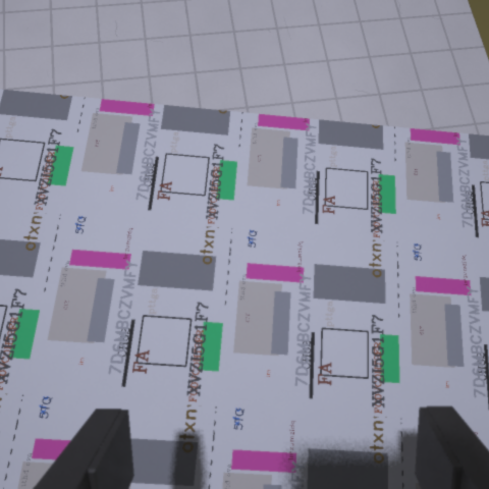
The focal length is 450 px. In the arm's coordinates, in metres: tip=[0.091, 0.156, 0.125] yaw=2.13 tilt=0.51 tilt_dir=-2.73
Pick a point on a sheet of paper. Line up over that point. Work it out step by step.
Sheet of paper: at (259, 296)
Going straight down, the gripper lands at: (259, 420)
Gap right in the picture ≈ 0.000 m
Gap up in the picture ≈ 0.051 m
Picture right, in the arm's axes = (cos(yaw), sin(yaw)) = (cos(2.13), sin(2.13)) = (-0.531, 0.848)
Picture up, in the arm's axes = (-sin(yaw), cos(yaw)) = (-0.848, -0.531)
Move = gap right * picture right + gap up * picture up = 0.000 * (-0.531, 0.848) + 0.051 * (-0.848, -0.531) = (-0.043, -0.027) m
Target = tip + move = (0.091, 0.156) + (-0.043, -0.027) = (0.048, 0.129) m
Distance to move = sqrt((-0.043)^2 + (-0.027)^2) = 0.051 m
Lined up before moving (within 0.02 m)? 0.051 >= 0.02, so no
